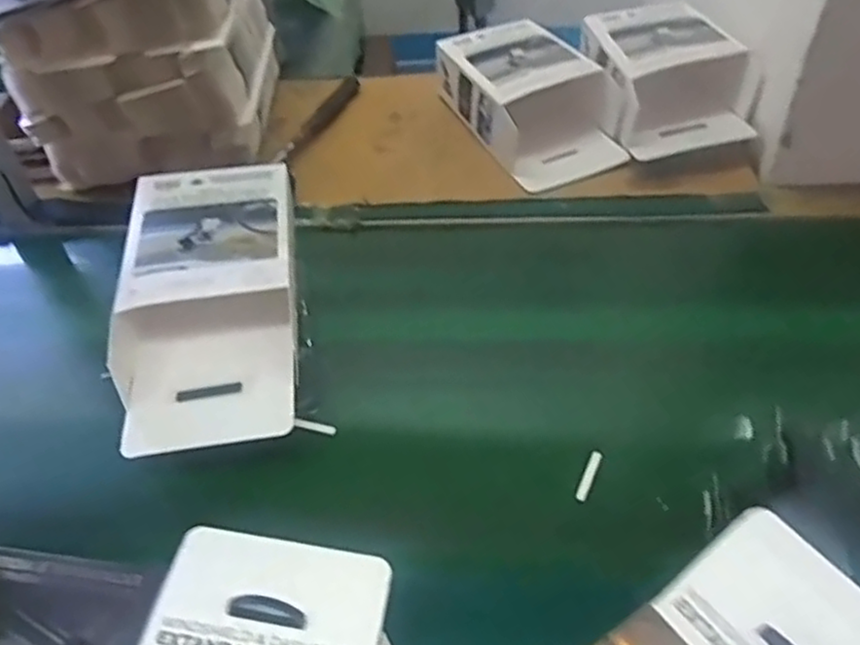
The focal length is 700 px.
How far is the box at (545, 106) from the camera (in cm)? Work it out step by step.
Edges: (505, 24), (554, 189)
True span ≈ 20.8 cm
Span in pixels = √((554 - 505)² + (189 - 24)²) = 172 px
Distance from the camera = focal length × true span / span in pixels = 700 × 20.8 / 172 = 84.7 cm
